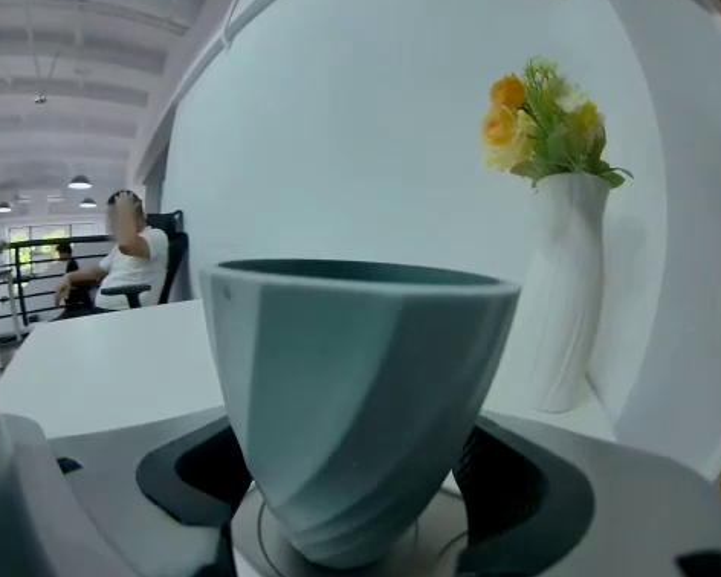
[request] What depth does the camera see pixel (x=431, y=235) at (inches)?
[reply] Maybe 15 in.
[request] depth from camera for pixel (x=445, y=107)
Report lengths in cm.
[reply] 33 cm or so.
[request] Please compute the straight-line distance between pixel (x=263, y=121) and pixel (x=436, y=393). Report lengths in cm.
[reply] About 88 cm.
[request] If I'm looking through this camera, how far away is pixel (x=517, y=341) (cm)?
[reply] The camera is 21 cm from pixel (x=517, y=341).
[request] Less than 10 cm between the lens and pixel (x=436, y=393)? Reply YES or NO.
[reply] YES
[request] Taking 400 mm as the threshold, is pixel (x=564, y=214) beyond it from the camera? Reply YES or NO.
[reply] NO
